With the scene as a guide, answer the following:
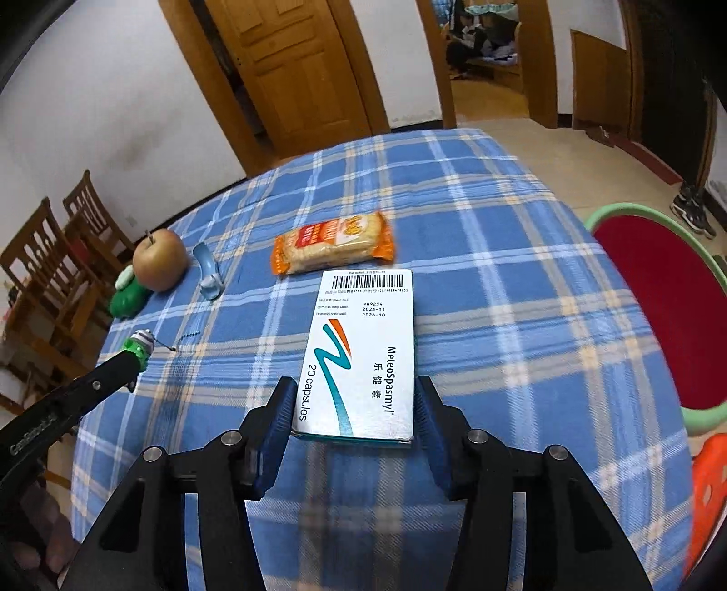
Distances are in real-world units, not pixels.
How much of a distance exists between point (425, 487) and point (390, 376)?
5.8 centimetres

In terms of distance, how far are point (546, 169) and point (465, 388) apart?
61.54 inches

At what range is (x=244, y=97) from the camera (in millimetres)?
1650

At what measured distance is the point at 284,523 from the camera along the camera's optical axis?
0.111 metres

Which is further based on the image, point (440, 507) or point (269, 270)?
point (269, 270)

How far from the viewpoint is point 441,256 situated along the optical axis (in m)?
0.187

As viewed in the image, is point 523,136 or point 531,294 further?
point 523,136

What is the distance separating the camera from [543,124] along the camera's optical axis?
56.42 inches

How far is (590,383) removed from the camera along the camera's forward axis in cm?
10.8

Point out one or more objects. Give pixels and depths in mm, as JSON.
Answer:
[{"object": "orange snack packet", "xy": [332, 248], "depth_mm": 192}]

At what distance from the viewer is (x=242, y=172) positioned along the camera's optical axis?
63.30 inches

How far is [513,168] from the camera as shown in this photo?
0.230 meters

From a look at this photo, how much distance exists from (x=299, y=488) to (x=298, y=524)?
20 millimetres

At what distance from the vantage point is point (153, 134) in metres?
1.195

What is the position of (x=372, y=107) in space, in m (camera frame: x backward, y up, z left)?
(-1.397, 1.250, -0.094)

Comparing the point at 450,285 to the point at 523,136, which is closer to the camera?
the point at 450,285

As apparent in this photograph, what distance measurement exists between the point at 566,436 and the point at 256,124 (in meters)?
2.619

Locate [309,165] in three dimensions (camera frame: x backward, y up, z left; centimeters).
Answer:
(-33.5, 19.5, 6.4)
